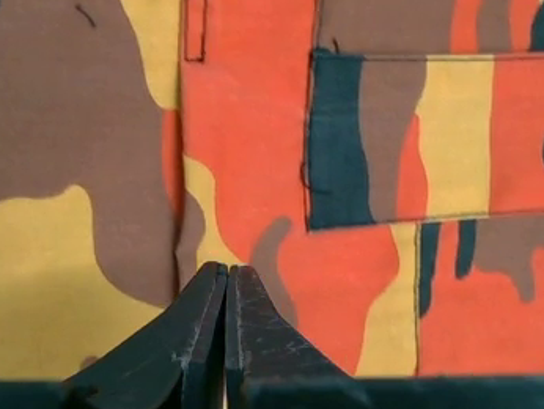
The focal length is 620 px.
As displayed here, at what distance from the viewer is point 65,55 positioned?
192mm

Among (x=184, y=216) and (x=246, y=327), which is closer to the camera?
(x=246, y=327)

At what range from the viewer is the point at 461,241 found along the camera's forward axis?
264 mm

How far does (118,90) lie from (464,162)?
0.15 m

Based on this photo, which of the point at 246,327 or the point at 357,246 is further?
the point at 357,246

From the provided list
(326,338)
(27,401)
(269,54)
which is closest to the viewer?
(27,401)

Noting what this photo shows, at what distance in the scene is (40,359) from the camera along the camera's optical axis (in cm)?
20.5

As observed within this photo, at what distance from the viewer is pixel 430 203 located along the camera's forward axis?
0.26 metres

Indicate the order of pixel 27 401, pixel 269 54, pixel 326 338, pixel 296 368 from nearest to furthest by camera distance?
pixel 27 401, pixel 296 368, pixel 269 54, pixel 326 338

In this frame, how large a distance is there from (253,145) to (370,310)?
0.09 m

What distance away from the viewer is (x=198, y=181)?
0.707 ft

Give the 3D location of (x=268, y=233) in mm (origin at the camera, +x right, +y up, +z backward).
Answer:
(-2, -11, -232)

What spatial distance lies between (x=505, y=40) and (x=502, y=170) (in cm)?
5.5

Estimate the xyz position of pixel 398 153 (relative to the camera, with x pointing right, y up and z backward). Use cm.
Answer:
(5.1, 2.0, -24.9)

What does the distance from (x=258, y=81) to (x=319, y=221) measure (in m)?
0.06

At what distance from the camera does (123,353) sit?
8.9 centimetres

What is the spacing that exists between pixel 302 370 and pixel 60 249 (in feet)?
0.47

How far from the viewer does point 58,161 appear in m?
0.20

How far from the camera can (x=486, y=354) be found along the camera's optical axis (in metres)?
0.27

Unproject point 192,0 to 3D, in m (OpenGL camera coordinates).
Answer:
(-0.026, 0.067, -0.201)

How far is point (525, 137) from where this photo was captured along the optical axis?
26.4 centimetres

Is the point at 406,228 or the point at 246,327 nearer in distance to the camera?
the point at 246,327

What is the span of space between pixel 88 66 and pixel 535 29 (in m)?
0.17
